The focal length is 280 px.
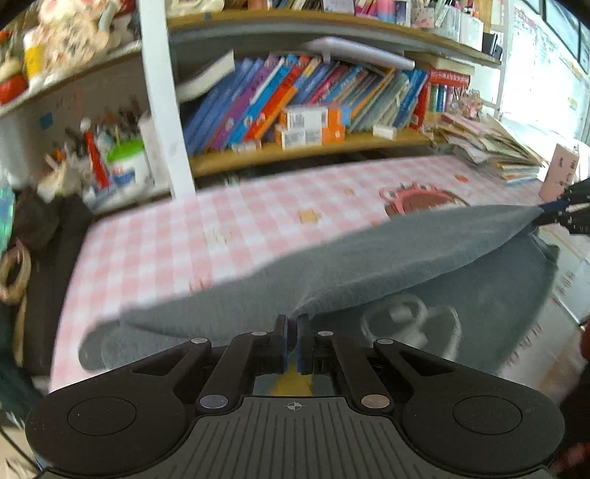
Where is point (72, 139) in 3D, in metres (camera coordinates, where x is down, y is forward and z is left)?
(-0.267, 0.441, 0.518)

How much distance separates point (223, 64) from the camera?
0.39m

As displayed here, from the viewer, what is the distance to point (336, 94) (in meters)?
0.54

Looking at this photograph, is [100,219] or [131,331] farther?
[100,219]

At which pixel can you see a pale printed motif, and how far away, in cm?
(409, 324), 26.0 cm

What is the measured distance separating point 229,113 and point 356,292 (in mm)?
476

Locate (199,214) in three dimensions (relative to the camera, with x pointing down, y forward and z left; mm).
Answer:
(-64, 429, 158)

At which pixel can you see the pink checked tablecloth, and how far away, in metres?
[166, 236], 0.389 metres

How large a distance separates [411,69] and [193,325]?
61.7 centimetres

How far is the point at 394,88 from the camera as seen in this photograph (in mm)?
574

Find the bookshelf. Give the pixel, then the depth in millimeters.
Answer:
(313, 147), 540 millimeters

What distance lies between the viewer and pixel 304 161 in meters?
0.60

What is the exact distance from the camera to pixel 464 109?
62.7cm

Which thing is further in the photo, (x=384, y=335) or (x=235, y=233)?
(x=235, y=233)

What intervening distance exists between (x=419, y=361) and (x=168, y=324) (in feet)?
0.71

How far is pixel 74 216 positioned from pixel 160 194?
0.641ft

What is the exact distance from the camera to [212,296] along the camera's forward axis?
264mm

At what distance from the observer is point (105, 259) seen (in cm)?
35.1

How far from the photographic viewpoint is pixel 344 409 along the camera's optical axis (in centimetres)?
5.7

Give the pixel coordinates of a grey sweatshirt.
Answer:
(369, 254)

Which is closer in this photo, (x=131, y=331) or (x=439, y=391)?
(x=439, y=391)
